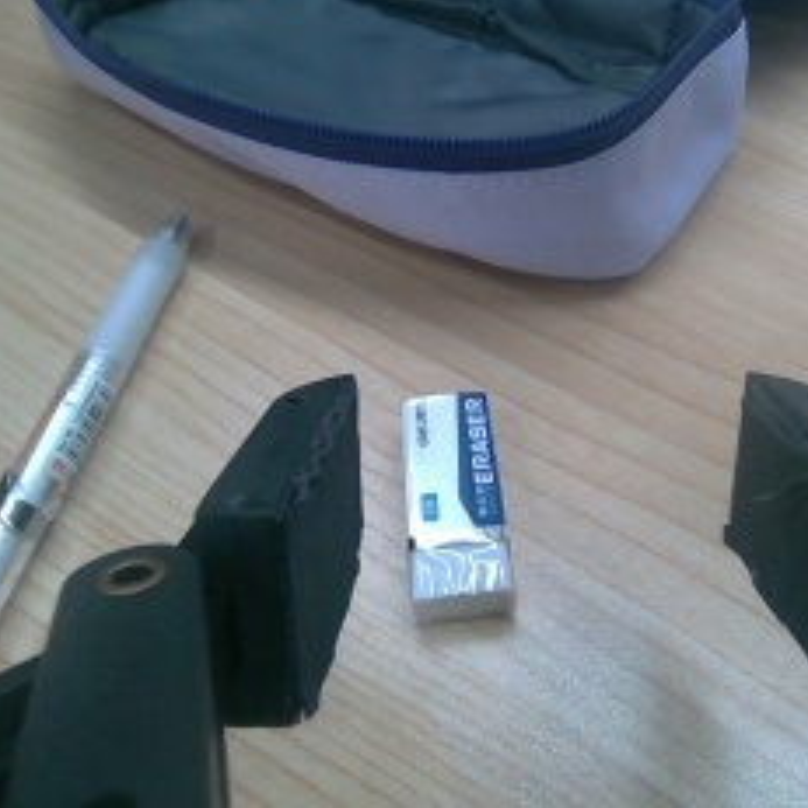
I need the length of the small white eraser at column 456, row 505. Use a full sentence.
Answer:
A ruler laid along the small white eraser at column 456, row 505 would read about 4.3 centimetres.
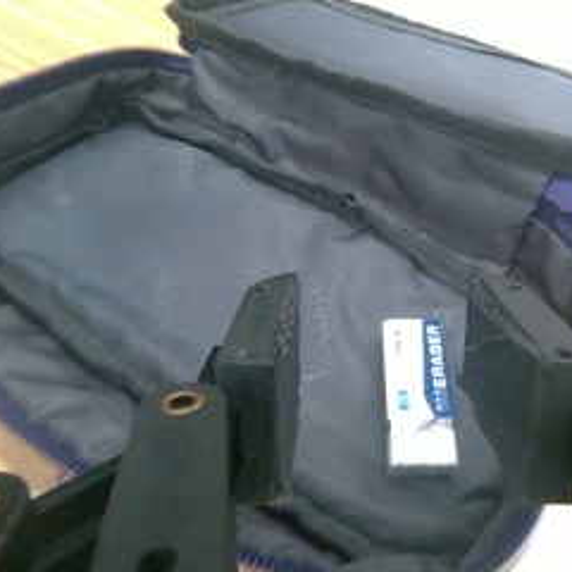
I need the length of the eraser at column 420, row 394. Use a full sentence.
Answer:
A ruler laid along the eraser at column 420, row 394 would read about 4.2 centimetres.
